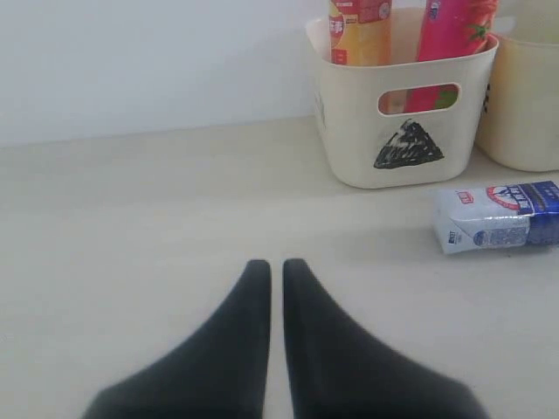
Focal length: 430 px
From where the camera is, is pixel (72, 36) the more distant one compared to pixel (469, 20)? -> yep
If you stretched a string from pixel (421, 35) straight to pixel (114, 99), how long would it be? (in inches) Leave out the unit. -> 18.2
In this picture, how far from the camera is pixel (507, 242)? (in inches) Leave out the unit. -> 14.5
Calculate the distance from pixel (469, 20) to pixel (507, 242). (in inches) Leave out the unit. -> 8.1
Would you say pixel (224, 333) sits under 5.5 inches away from the camera? -> yep
Work out how much farther pixel (114, 99) lies from the camera than pixel (517, 236) does. (in inches) Leave out the unit. -> 12.2
